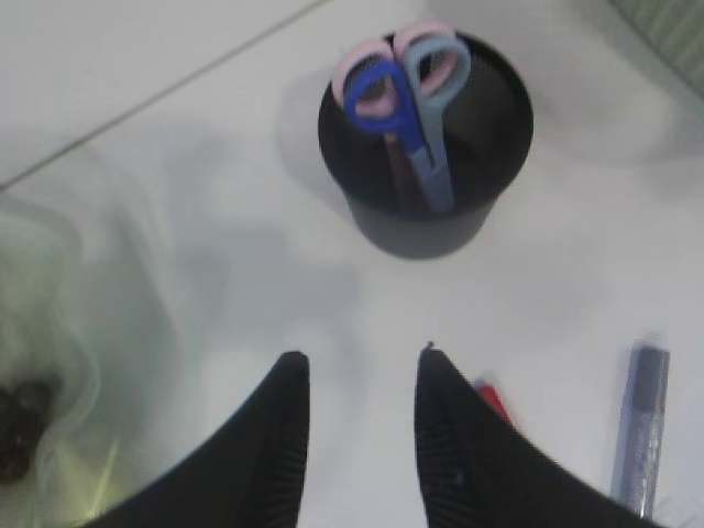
fingertip advance needed to reach the silver glitter glue pen seen at <646, 422>: 0.117 m
L/R offset from the gripper to the silver glitter glue pen seen at <646, 422>: right by 0.139 m
the silver glitter glue pen seen at <646, 422> height off gripper centerline, wrist view: down by 0.102 m
